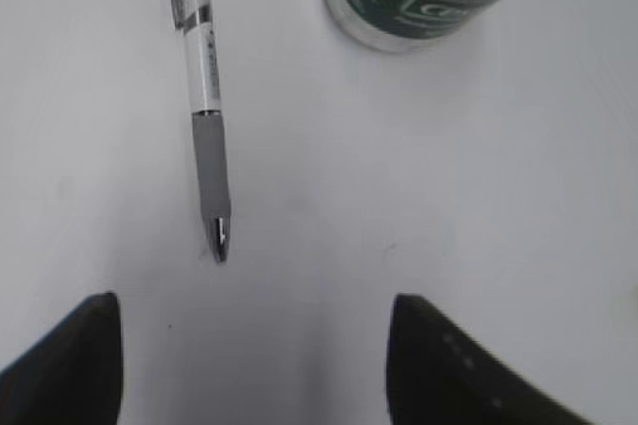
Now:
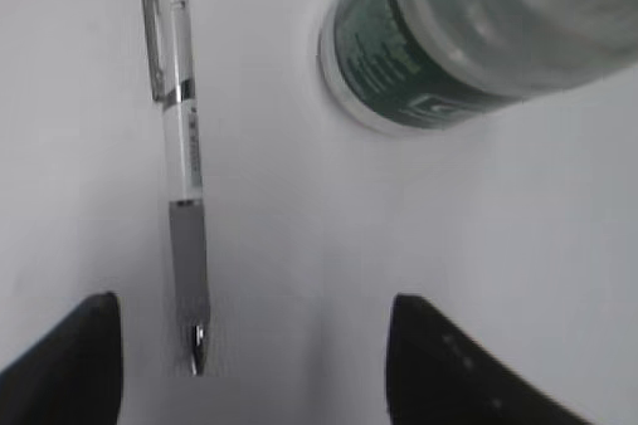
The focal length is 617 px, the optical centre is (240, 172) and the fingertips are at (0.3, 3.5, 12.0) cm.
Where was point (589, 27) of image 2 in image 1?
out of view
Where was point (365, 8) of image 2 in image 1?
out of view
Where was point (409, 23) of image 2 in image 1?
out of view
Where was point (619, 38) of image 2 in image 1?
out of view
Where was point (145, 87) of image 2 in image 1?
[167, 18]
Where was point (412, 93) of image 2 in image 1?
out of view
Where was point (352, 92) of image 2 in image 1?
[353, 9]
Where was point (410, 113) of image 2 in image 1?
[405, 20]
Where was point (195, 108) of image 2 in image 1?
[213, 30]
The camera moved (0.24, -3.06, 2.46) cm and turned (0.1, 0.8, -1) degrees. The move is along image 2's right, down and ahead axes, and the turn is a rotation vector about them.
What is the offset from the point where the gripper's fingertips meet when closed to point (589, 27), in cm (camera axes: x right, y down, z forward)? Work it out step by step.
Match in image 1: out of view, so can't triangulate
Depth ≈ 11.1 cm
Right of the camera = (x − centre x) × depth / focal length = (589 − 240) × 11.1 / 617 = 6.3 cm
Down from the camera = (y − centre y) × depth / focal length = (27 − 172) × 11.1 / 617 = -2.6 cm
Offset = (right, down, depth) − fingertips = (6.3, -2.6, 11.1) − (0.3, 3.5, 12.0) = (6.0, -6.1, -0.9) cm
Would the fingertips close on that exact spot? no
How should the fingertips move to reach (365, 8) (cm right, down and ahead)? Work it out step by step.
Match in image 1: out of view, so can't triangulate
Depth ≈ 15.7 cm
Right of the camera = (x − centre x) × depth / focal length = (365 − 240) × 15.7 / 617 = 3.2 cm
Down from the camera = (y − centre y) × depth / focal length = (8 − 172) × 15.7 / 617 = -4.2 cm
Offset = (right, down, depth) − fingertips = (3.2, -4.2, 15.7) − (0.3, 3.5, 12.0) = (2.9, -7.7, 3.7) cm
Would the fingertips close on that exact spot? no
